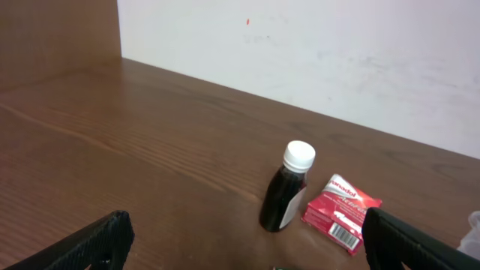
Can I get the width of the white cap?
29 millimeters
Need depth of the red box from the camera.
Close to 287 millimeters.
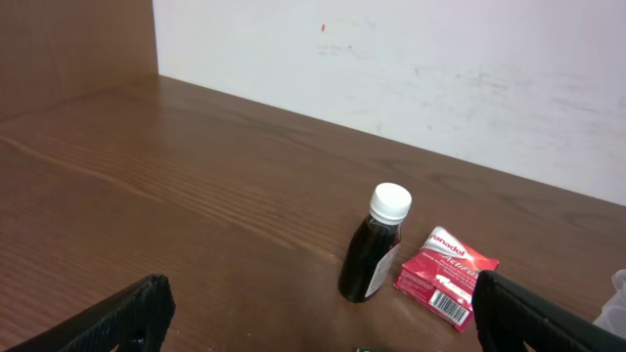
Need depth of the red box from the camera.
Close to 286 millimeters.
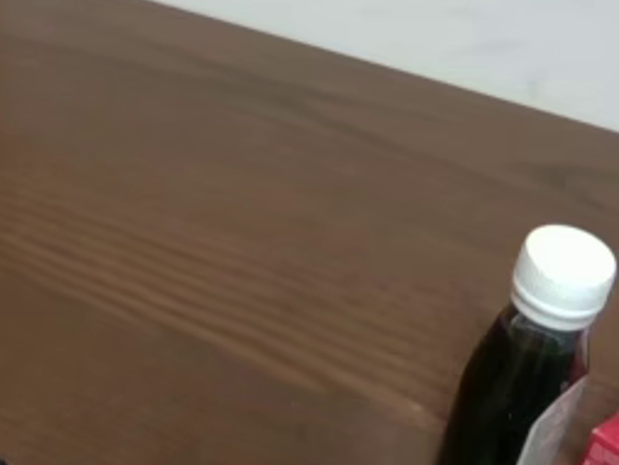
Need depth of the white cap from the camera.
Close to 239 millimeters.
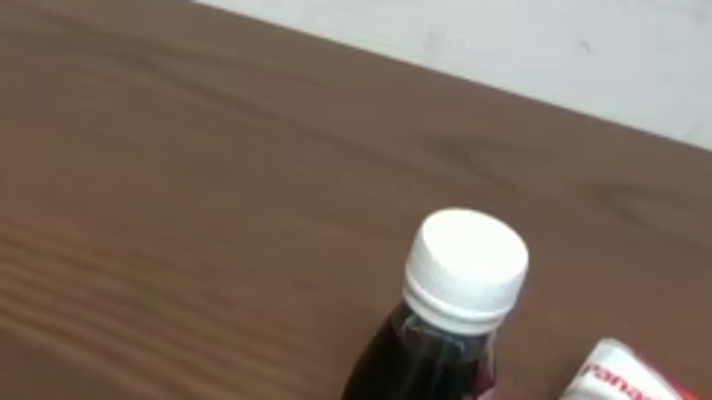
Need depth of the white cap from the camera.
Close to 240 millimeters.
